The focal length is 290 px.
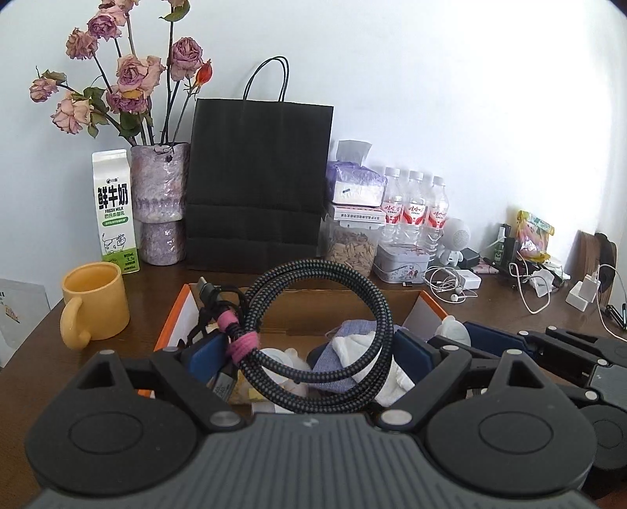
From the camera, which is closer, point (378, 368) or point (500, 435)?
point (500, 435)

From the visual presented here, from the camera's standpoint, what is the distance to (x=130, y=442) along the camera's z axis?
4.3 centimetres

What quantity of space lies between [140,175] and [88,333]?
0.299m

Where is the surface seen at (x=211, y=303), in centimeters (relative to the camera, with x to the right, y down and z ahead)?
(-5.3, 2.2, 14.8)

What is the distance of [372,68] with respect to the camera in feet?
1.772

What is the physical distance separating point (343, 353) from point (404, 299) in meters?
0.168

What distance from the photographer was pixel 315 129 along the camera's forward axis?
477mm

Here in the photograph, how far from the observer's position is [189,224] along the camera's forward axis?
0.521 metres

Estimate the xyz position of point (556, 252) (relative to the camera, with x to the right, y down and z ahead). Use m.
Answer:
(0.915, -0.033, 0.810)

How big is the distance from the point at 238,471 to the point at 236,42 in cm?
68.7

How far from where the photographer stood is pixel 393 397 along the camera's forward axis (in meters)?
0.217

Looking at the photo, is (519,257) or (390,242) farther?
(519,257)

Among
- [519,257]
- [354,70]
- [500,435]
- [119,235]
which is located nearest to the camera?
[500,435]

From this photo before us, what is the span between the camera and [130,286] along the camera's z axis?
451 millimetres

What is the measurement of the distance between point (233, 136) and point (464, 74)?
590 millimetres

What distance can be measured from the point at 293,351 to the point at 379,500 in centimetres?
27.2

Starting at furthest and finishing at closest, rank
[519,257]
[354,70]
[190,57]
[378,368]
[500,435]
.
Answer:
1. [519,257]
2. [354,70]
3. [190,57]
4. [378,368]
5. [500,435]

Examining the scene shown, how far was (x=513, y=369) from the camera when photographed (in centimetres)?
7.6

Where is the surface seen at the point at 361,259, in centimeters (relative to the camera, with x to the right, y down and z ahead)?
(9.9, -0.4, 58.0)

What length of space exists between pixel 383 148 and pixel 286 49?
12.29 inches

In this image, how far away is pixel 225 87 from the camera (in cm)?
52.0

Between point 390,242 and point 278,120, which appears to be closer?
point 278,120

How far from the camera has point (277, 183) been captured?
51.1 centimetres
